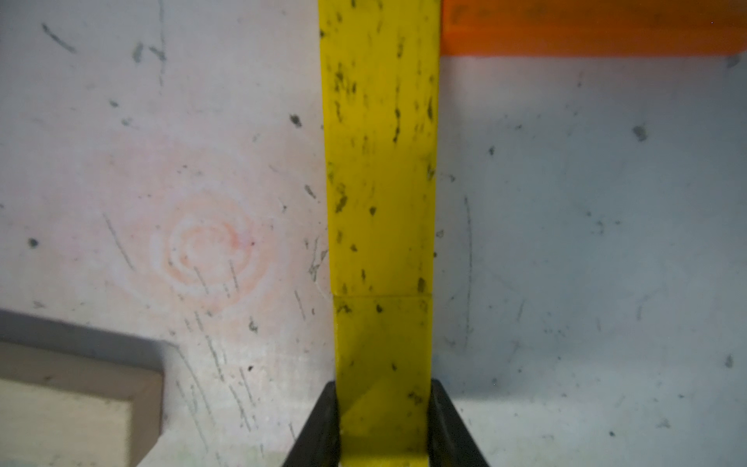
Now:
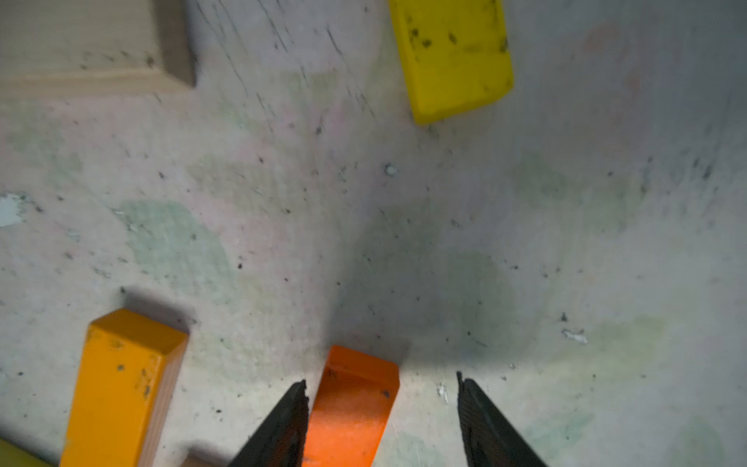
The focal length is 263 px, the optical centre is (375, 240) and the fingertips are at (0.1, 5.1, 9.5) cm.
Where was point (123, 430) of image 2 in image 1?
out of view
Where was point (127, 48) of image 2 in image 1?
[96, 459]
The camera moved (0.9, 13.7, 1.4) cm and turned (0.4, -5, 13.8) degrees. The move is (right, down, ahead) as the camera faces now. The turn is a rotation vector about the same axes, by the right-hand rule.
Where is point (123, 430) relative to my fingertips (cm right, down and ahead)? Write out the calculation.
Same point in image 1: out of view, so can't triangulate
Depth ≈ 9.9 cm
Right of the camera ≈ -9.6 cm
Down from the camera ≈ 6.7 cm
Offset = (right, down, depth) - fingertips = (-9.6, 6.7, 9.9) - (0.1, 5.1, 9.5) = (-9.7, 1.6, 0.4) cm
Is that point where the fingertips would close? no
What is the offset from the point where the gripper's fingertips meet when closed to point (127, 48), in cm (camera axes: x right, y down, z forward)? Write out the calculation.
Same point in image 1: (96, 459)
Lens distortion: small
Without the rotation = (96, 459) rotated by (-0.4, 5, -13.8) degrees = (193, 500)
Disparity in y = 500 - 48 = 452 px
Pixels from centre = 500 - 240 = 260 px
Depth = (focal length · move down - pixels from centre · move ahead) / disparity = (263 · 13.7 - 260 · 1.4) / 452 = (3603.1 - 364) / 452 = 3239.1 / 452 = 7.2 cm
Right of the camera ≈ -6.8 cm
Down from the camera ≈ -4.9 cm
Offset = (right, down, depth) - fingertips = (-6.8, -4.9, 7.2) - (0.1, 5.1, 9.5) = (-6.9, -10.0, -2.3) cm
Is that point where the fingertips would close? no
